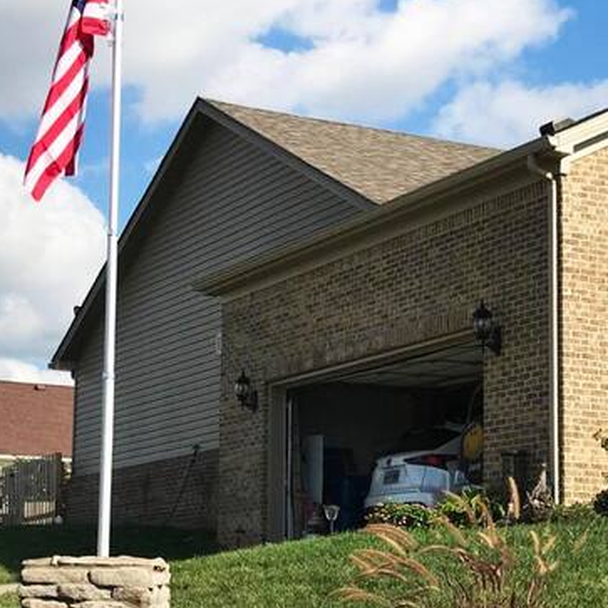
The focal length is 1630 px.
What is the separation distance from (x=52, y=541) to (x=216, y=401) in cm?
377

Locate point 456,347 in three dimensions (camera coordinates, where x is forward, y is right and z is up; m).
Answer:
(20.51, 1.92, -0.55)

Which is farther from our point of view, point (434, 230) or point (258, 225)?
point (258, 225)

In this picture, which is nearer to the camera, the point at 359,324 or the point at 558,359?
the point at 558,359

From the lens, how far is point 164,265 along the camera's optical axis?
31450mm

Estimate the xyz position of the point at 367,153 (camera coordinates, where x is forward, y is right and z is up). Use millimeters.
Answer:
(27390, 1070, 2534)

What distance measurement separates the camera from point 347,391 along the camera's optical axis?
24627 mm

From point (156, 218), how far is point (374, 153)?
6077 mm

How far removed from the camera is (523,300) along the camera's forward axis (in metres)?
18.7

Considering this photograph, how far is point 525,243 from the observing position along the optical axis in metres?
18.7

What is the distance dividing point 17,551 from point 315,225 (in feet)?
22.5

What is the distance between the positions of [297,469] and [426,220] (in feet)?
17.1

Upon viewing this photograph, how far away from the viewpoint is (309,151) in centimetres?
2667

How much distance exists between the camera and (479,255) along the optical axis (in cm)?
1949

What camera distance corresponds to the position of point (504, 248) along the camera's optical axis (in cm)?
1907

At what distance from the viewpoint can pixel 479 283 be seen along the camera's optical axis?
19.4 meters

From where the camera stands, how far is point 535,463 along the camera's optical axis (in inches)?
717

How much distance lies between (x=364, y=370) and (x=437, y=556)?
295 inches

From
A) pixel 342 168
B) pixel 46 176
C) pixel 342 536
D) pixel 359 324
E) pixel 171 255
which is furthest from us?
pixel 171 255

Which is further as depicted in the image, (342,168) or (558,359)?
(342,168)

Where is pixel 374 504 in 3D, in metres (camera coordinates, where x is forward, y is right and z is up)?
(21.69, 0.93, -2.67)

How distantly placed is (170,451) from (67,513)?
5.60 m

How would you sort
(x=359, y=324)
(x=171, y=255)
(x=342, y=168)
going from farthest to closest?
(x=171, y=255)
(x=342, y=168)
(x=359, y=324)
